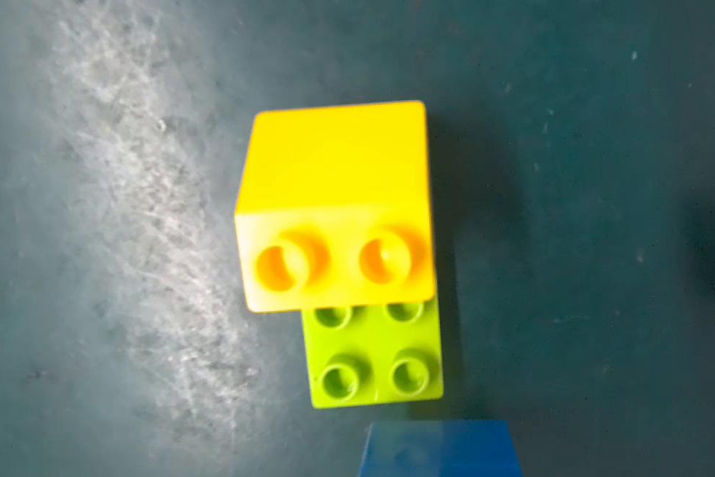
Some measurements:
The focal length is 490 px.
Image-space vertical direction needed to move the yellow brick at [336, 181] onto the green block at [369, 345]: up or down?
A) down
B) up
A
Is the yellow brick at [336, 181] under 2.1cm across?
A) Yes
B) No
B
